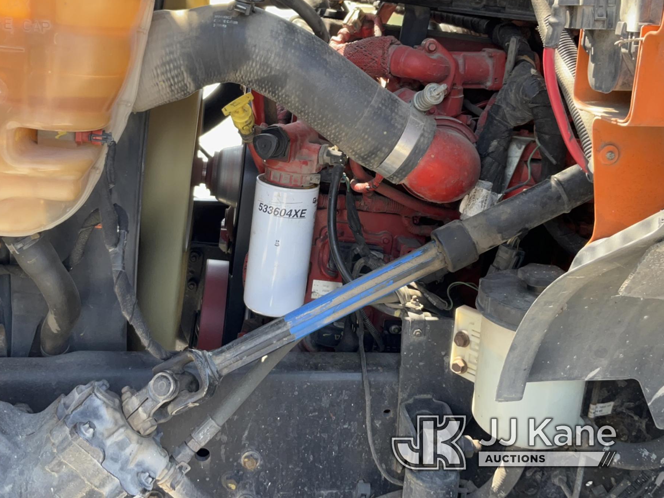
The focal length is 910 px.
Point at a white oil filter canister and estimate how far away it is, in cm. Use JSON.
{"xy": [279, 247], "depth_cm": 131.9}
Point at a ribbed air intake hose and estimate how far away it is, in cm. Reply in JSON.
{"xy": [305, 94], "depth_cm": 116.2}
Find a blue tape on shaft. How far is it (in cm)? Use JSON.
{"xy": [336, 300], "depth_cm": 120.3}
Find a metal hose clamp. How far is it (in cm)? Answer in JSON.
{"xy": [409, 144], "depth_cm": 119.4}
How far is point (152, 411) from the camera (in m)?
1.15
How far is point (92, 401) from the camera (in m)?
1.15
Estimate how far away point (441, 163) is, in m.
1.21
